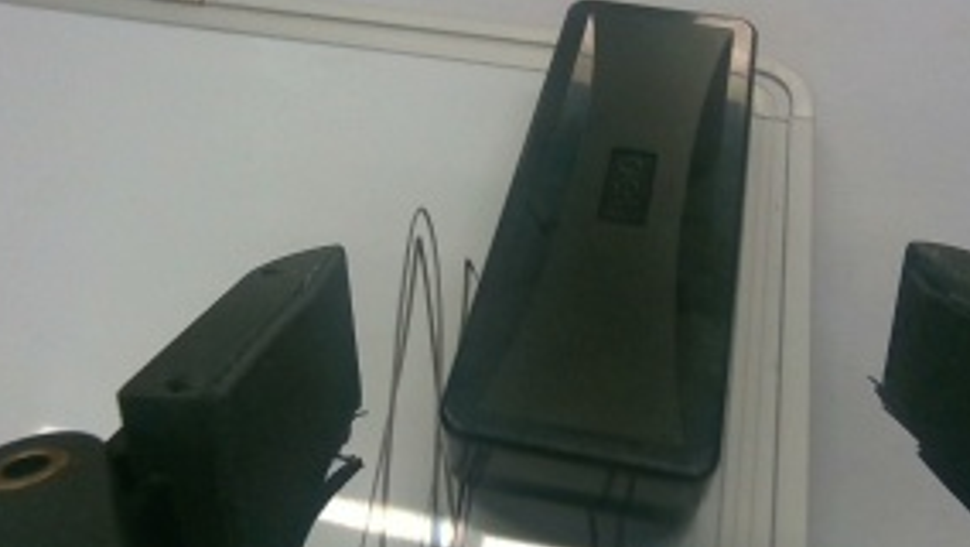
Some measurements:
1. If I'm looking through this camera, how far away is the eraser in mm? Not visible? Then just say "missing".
roughly 154 mm
